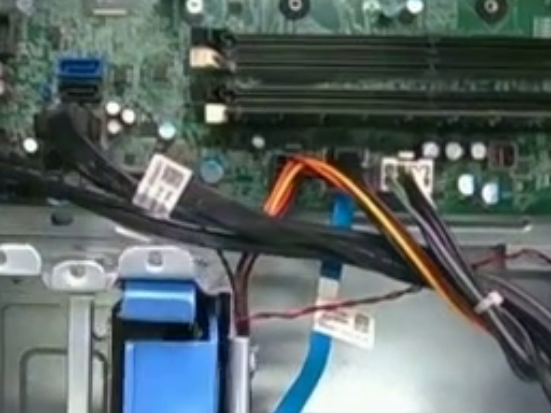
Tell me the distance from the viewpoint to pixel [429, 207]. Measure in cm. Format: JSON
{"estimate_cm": 29.9}

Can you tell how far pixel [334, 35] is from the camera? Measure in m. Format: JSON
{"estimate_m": 0.334}

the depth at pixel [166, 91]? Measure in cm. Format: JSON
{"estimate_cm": 33.5}

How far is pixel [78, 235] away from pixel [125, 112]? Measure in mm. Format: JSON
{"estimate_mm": 55}

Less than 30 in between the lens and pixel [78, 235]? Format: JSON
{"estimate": true}

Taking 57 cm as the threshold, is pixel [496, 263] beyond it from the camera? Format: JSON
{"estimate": false}

